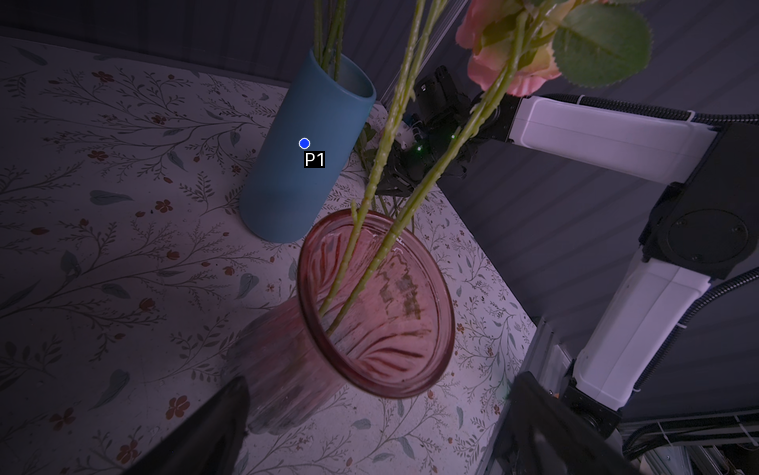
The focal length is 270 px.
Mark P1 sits 22.4 cm from the gripper's fingertips.
